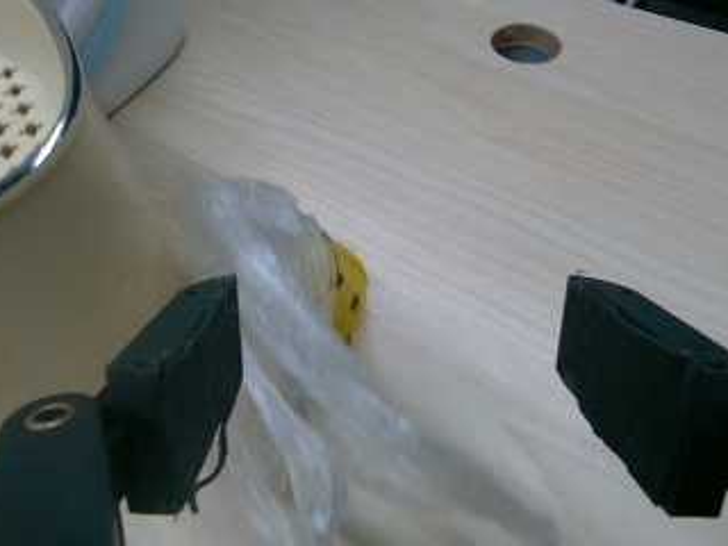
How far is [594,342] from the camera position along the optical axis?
0.084m

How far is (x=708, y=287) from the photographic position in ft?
0.805

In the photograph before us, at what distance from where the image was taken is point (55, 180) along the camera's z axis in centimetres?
12.8

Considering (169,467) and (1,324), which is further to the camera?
(1,324)

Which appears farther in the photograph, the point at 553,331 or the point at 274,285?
the point at 553,331

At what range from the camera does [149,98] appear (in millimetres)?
330

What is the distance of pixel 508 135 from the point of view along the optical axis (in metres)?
0.305

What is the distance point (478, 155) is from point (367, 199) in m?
0.074

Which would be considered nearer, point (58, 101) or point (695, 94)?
point (58, 101)

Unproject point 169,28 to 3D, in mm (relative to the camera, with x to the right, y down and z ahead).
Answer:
(-136, -171, 341)

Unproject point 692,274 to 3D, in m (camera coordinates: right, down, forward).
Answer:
(0.165, 0.001, 0.250)

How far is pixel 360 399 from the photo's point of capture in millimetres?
214

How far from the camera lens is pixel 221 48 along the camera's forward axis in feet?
1.179

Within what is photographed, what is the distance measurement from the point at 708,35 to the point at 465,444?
1.159ft

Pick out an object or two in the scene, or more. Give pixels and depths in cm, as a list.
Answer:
- wrap (287, 331): 20.1 cm

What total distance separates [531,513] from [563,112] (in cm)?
23.9

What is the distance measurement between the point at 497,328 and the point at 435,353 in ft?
0.106

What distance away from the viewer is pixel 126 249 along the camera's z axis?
17.7 cm
